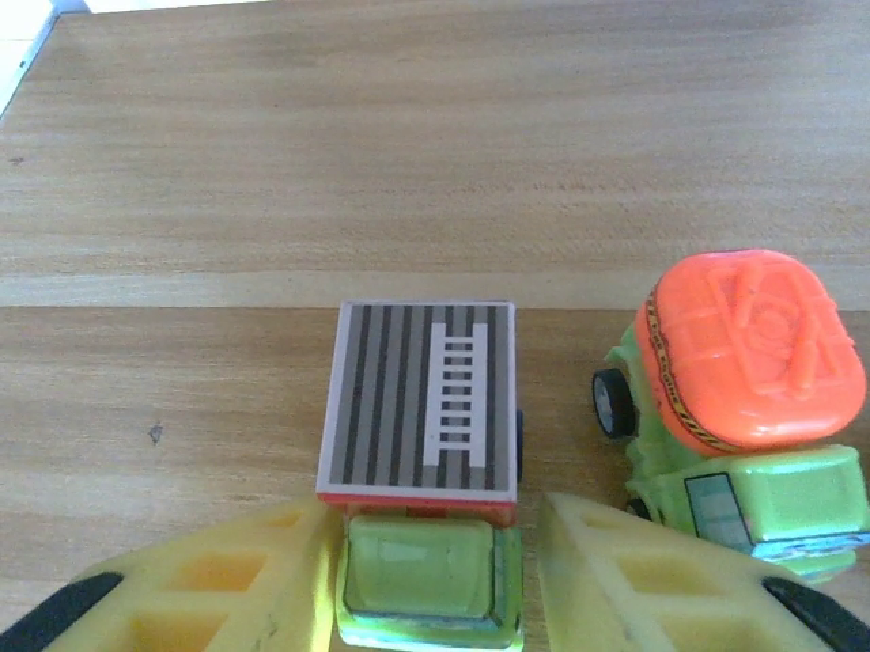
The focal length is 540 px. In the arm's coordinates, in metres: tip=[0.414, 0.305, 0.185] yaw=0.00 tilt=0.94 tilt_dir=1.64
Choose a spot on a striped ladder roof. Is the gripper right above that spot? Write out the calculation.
Striped ladder roof: at (419, 408)
Spot straight below the gripper: (440, 516)
Offset right in the image: about 0.000 m
Offset up in the image: about 0.010 m
Image right, in the arm's axes = (cos(yaw), sin(yaw)) = (cos(0.00), sin(0.00)) = (1.000, 0.000)
Image up, in the arm's axes = (-sin(yaw), cos(yaw)) = (0.000, 1.000)
Move = offset right * image right + offset up * image up = 0.000 * (1.000, 0.000) + 0.010 * (0.000, 1.000) = (0.000, 0.010) m
New position = tip + move = (0.414, 0.305) + (0.000, 0.010) = (0.414, 0.315) m
Distance to move = sqrt(0.000^2 + 0.010^2) = 0.010 m
Lined up (within 0.02 m)? 0.010 < 0.02, so yes
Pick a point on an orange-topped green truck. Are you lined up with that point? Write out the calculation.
Orange-topped green truck: at (741, 394)
Spot straight below the gripper: (440, 516)
Offset right in the image: about 0.043 m
Offset up in the image: about 0.012 m
Image right, in the arm's axes = (cos(yaw), sin(yaw)) = (cos(0.00), sin(0.00)) = (1.000, 0.000)
Image up, in the arm's axes = (-sin(yaw), cos(yaw)) = (0.000, 1.000)
Move = offset right * image right + offset up * image up = 0.043 * (1.000, 0.000) + 0.012 * (0.000, 1.000) = (0.043, 0.012) m
New position = tip + move = (0.414, 0.305) + (0.043, 0.012) = (0.457, 0.317) m
Distance to move = sqrt(0.043^2 + 0.012^2) = 0.045 m
Lined up (within 0.02 m)? 0.045 >= 0.02, so no
